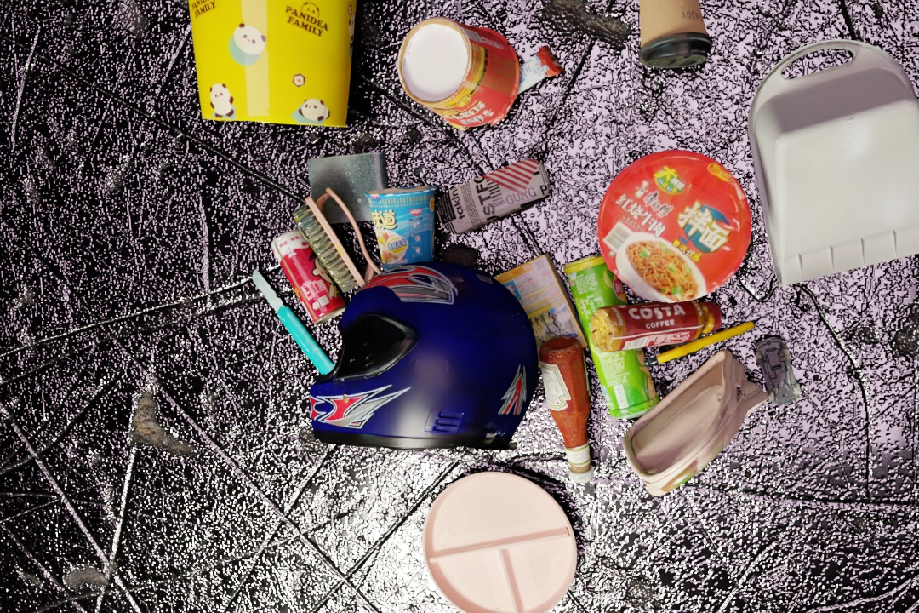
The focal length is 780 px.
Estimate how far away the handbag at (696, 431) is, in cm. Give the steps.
Edges: (634, 473), (747, 376)
Actual span: about 18.1 cm
Span in pixels = sqrt((747 - 634)^2 + (473 - 376)^2) = 149 px
Distance from the camera = focal length * actual span / span in pixels = 780 * 18.1 / 149 = 94.8 cm
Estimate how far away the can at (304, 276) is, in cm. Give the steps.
Edges: (282, 234), (333, 318)
Actual span: about 14.1 cm
Span in pixels = sqrt((333 - 282)^2 + (318 - 234)^2) = 98 px
Distance from the camera = focal length * actual span / span in pixels = 780 * 14.1 / 98 = 112.2 cm
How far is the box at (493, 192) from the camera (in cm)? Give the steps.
Edges: (439, 220), (548, 173)
Actual span: about 16.2 cm
Span in pixels = sqrt((548 - 439)^2 + (220 - 173)^2) = 119 px
Distance from the camera = focal length * actual span / span in pixels = 780 * 16.2 / 119 = 106.2 cm
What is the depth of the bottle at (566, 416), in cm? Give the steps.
Edges: (558, 337), (580, 483)
Actual span: about 20.1 cm
Span in pixels = sqrt((580 - 558)^2 + (483 - 337)^2) = 148 px
Distance from the camera = focal length * actual span / span in pixels = 780 * 20.1 / 148 = 105.9 cm
